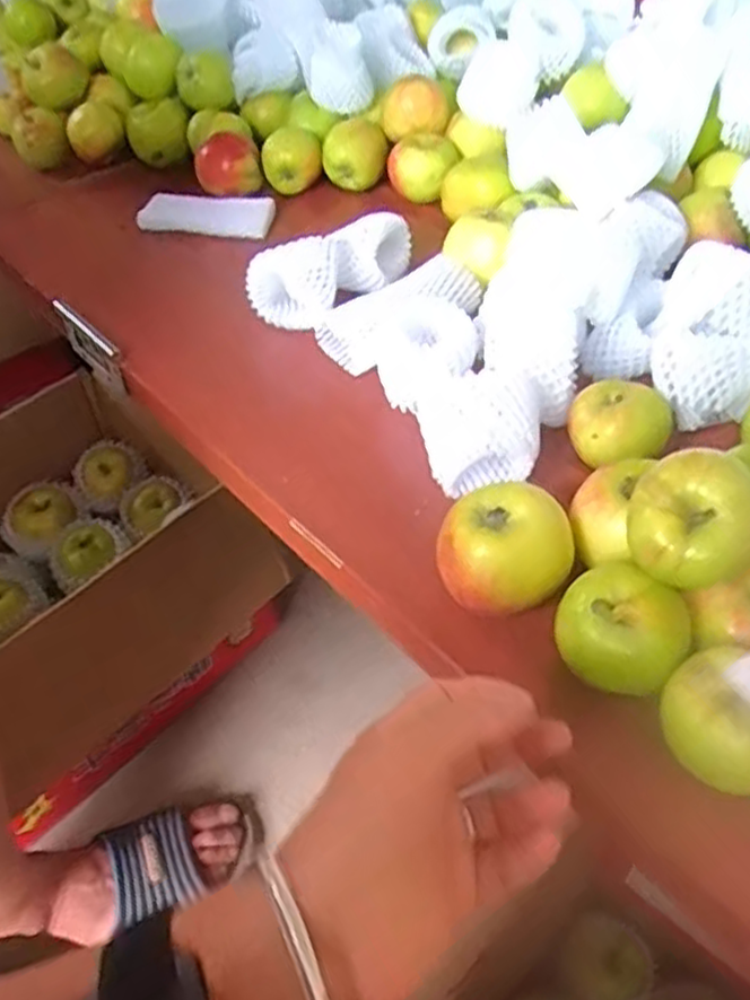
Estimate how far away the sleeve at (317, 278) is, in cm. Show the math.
Endpoints: (247, 300), (411, 243)
Physical size ≈ 14.2 cm
Size in pixels = √((411 − 247)² + (300 − 243)²) = 174 px
Focal length ≈ 800 px
Distance = focal length × physical size ÷ size in pixels = 800 × 14.2 ÷ 174 = 65.3 cm
